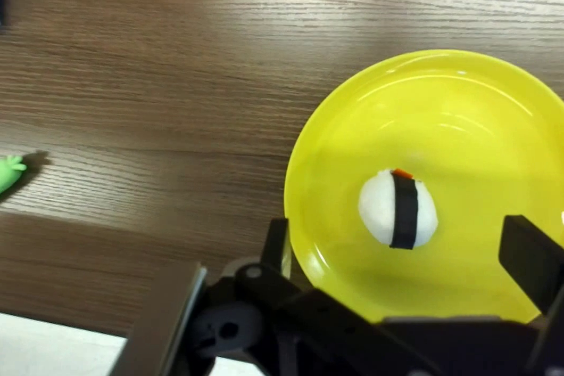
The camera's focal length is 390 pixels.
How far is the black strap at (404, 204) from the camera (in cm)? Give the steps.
Real size ≈ 4.4 cm
Opposite edges: (403, 248), (405, 177)
Size in pixels = √((405 − 403)² + (248 − 177)²) = 71 px
Distance = focal length × real size / size in pixels = 390 × 4.4 / 71 = 24.2 cm
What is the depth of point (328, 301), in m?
0.096
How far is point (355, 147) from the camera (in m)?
0.258
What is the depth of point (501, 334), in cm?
9.4
